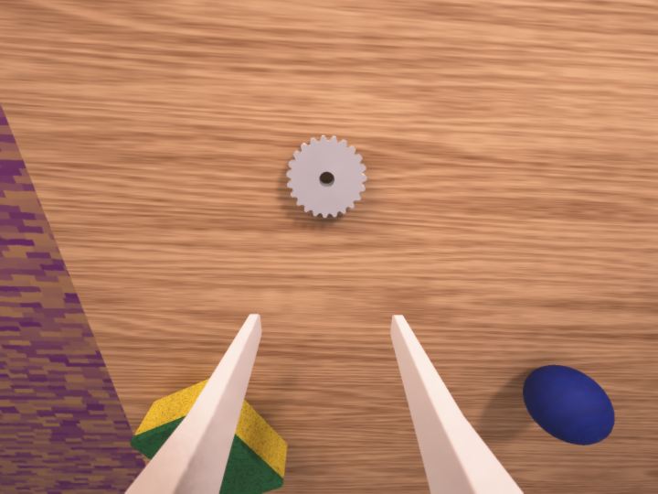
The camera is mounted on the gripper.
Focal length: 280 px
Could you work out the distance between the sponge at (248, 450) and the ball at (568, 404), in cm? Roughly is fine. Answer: 24 cm
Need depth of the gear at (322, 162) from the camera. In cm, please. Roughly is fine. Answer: 15 cm
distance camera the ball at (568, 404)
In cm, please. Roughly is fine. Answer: 20 cm
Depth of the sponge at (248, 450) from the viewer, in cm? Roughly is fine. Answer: 22 cm
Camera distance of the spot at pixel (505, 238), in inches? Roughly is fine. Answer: 7 in
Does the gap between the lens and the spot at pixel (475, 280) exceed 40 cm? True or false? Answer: false
